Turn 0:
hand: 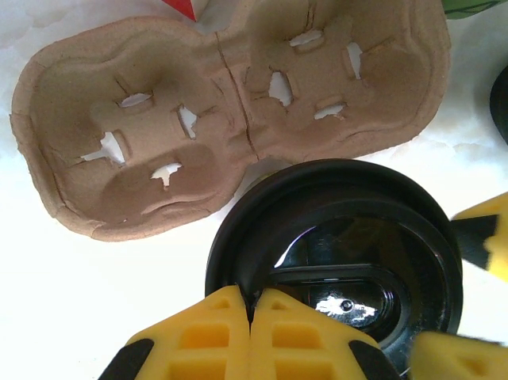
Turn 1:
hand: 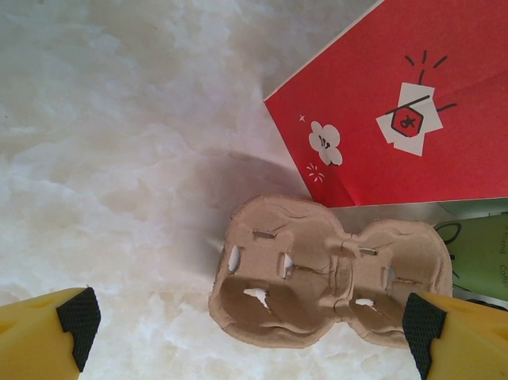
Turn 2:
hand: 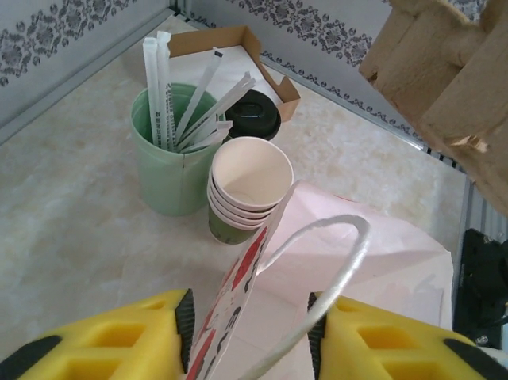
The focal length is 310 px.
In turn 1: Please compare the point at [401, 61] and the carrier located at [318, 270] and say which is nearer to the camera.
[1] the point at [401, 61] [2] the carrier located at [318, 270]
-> 1
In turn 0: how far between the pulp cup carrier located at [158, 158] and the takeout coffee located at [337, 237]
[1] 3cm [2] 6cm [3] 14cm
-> 3
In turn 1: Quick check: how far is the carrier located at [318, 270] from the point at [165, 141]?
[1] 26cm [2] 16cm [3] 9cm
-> 2
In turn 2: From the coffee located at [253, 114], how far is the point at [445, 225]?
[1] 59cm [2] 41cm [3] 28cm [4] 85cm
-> 2
